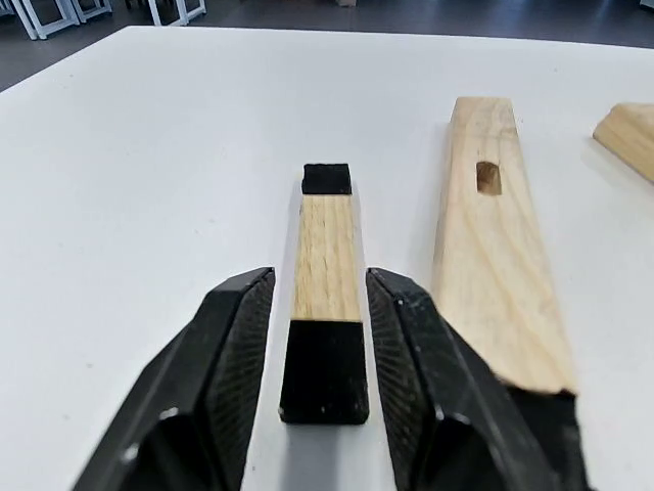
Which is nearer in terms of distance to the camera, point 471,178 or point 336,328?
point 336,328

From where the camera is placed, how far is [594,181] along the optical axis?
0.622ft

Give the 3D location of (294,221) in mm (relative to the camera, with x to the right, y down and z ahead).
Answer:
(-17, -21, 162)

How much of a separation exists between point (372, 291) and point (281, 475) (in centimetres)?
6.1

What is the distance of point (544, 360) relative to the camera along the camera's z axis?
0.095m

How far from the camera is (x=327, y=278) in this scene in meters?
0.129

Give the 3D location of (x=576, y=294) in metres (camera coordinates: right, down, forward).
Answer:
(0.108, 0.014, 0.133)

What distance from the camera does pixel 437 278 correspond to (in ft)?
0.398

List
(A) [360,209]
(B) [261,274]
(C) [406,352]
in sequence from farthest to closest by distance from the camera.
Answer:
(A) [360,209], (B) [261,274], (C) [406,352]

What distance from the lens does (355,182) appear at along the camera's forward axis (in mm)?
181

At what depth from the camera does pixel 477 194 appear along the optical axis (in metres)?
0.147

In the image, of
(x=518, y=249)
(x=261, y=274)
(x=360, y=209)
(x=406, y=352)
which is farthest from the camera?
(x=360, y=209)

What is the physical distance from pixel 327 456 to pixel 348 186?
12.1 centimetres

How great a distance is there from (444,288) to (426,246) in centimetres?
4.1

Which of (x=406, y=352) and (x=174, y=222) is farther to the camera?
(x=174, y=222)

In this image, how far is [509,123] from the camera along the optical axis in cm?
19.3

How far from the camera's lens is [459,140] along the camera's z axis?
0.178 meters

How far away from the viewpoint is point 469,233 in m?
0.131

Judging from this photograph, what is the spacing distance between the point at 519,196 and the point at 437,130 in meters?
0.101

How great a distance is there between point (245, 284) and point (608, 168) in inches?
9.66

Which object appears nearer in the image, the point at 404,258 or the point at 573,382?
the point at 573,382

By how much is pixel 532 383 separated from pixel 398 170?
0.444 ft

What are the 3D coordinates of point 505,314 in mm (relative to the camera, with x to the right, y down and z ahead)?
(61, 18, 106)
